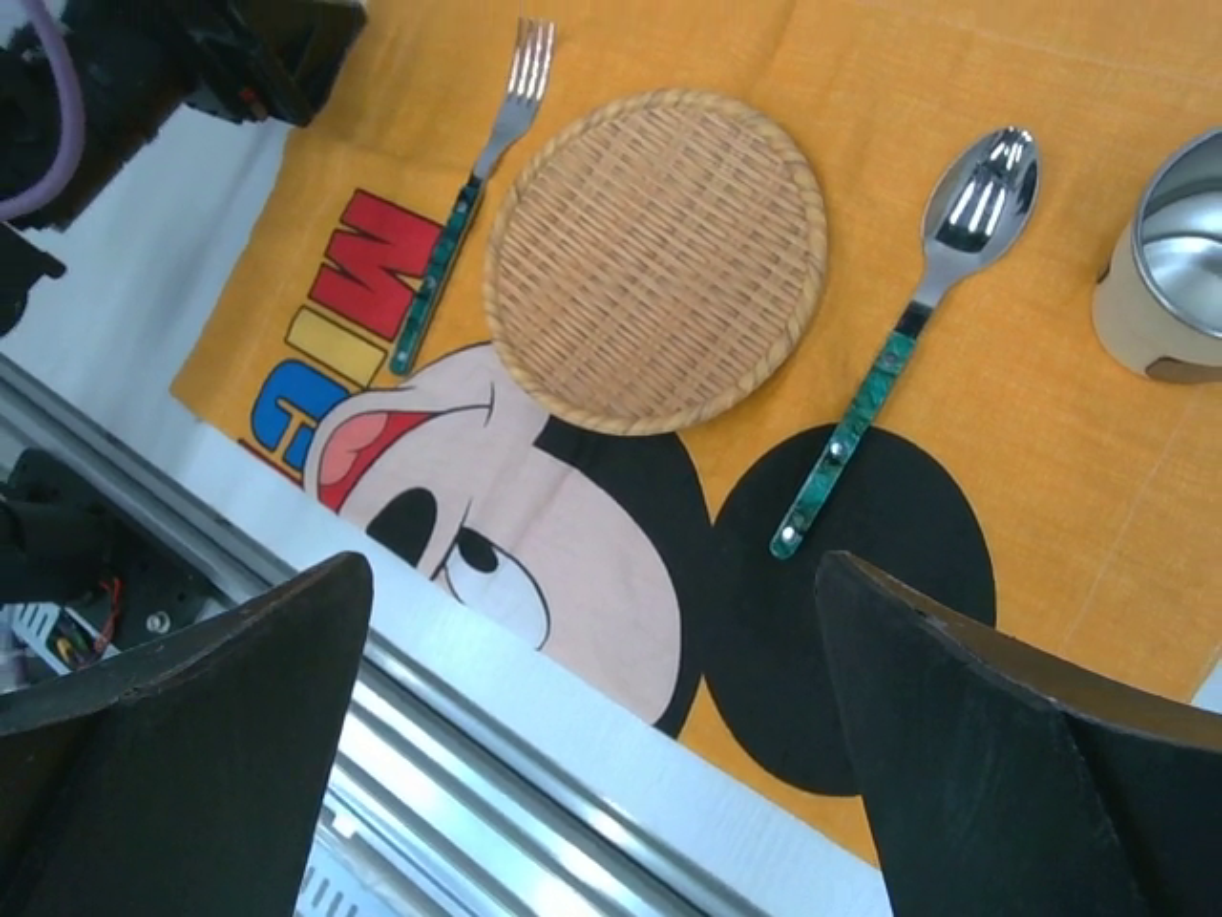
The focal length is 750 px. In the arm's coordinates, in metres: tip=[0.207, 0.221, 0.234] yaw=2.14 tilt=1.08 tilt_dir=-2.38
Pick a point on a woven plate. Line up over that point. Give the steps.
Woven plate: pixel (659, 243)
Where the gripper would land: (752, 586)
Error right in the image ≈ -0.043 m
Error up in the image ≈ 0.178 m
Image right, in the arm's axes = (cos(yaw), sin(yaw)) = (cos(2.14), sin(2.14)) = (-0.539, 0.842)
Image up, in the arm's axes = (-sin(yaw), cos(yaw)) = (-0.842, -0.539)
Move = error right × image right + error up × image up = -0.043 × (-0.539, 0.842) + 0.178 × (-0.842, -0.539) = (-0.127, -0.132) m
Target = tip + move = (0.207, 0.221) + (-0.127, -0.132) = (0.080, 0.089) m
Length of the move = √((-0.127)² + (-0.132)²) = 0.183 m
Already lined up (within 0.02 m)? 0.183 ≥ 0.02, so no
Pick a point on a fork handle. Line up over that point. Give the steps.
Fork handle: pixel (443, 256)
Where the gripper would land: (752, 586)
Error right in the image ≈ -0.171 m
Error up in the image ≈ 0.188 m
Image right, in the arm's axes = (cos(yaw), sin(yaw)) = (cos(2.14), sin(2.14)) = (-0.539, 0.842)
Image up, in the arm's axes = (-sin(yaw), cos(yaw)) = (-0.842, -0.539)
Move = error right × image right + error up × image up = -0.171 × (-0.539, 0.842) + 0.188 × (-0.842, -0.539) = (-0.066, -0.245) m
Target = tip + move = (0.207, 0.221) + (-0.066, -0.245) = (0.141, -0.024) m
Length of the move = √((-0.066)² + (-0.245)²) = 0.254 m
Already lined up (within 0.02 m)? 0.254 ≥ 0.02, so no
